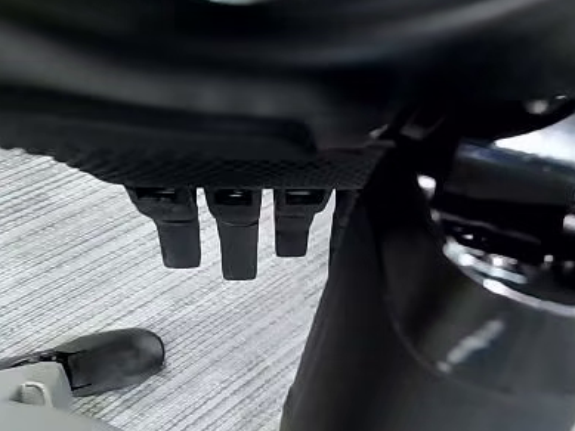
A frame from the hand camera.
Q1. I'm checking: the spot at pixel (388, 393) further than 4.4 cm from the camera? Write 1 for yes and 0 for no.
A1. 1

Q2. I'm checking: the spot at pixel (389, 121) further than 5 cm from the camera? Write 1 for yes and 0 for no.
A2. 1

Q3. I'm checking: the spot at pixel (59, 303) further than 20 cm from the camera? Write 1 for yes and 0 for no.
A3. 1

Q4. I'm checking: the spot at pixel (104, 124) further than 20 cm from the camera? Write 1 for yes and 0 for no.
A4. 0

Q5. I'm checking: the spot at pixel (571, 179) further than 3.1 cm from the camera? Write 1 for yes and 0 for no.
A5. 1

